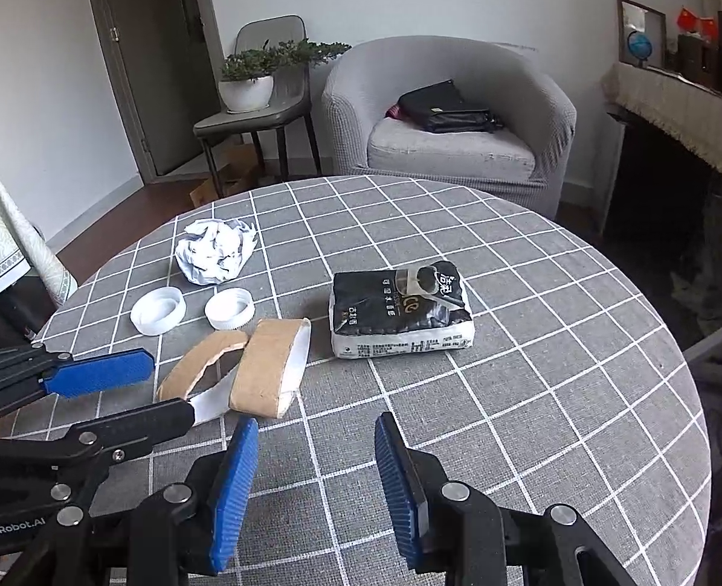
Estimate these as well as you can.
The depth at pixel (225, 486) is 0.07 metres.
The range from the camera to pixel (314, 37) is 1.32 metres.
Looking through the camera, pixel (231, 373) is about 0.16 metres away.
Of pixel (112, 492) and pixel (40, 426), the more remote from the camera is pixel (40, 426).
Between pixel (463, 436) and pixel (49, 67), the nearer to the camera turns out to be pixel (463, 436).
